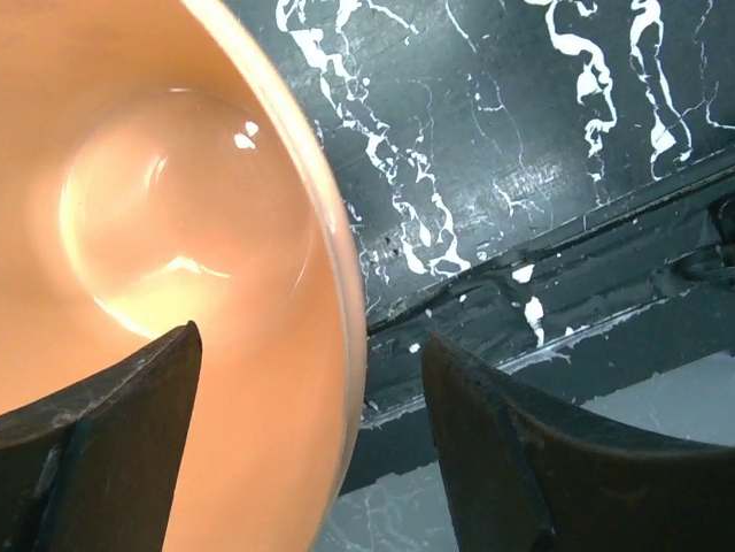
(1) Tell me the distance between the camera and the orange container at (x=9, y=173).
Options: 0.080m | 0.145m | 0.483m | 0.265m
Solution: 0.265m
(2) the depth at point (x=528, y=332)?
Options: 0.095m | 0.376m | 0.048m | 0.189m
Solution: 0.376m
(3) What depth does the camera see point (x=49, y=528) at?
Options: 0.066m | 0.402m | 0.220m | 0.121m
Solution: 0.066m
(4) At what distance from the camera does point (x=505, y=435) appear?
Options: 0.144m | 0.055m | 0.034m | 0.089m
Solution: 0.089m
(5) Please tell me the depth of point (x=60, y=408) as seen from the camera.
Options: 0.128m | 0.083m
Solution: 0.083m
